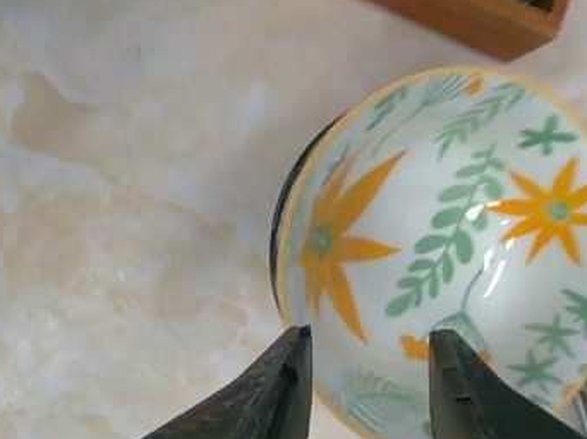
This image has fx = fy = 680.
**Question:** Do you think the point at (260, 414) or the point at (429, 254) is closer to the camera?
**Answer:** the point at (260, 414)

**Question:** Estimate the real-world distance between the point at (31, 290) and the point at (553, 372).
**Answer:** 20.0 centimetres

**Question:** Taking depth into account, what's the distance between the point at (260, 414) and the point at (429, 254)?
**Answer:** 15.6 centimetres

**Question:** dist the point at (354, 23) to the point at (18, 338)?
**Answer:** 19.0 centimetres

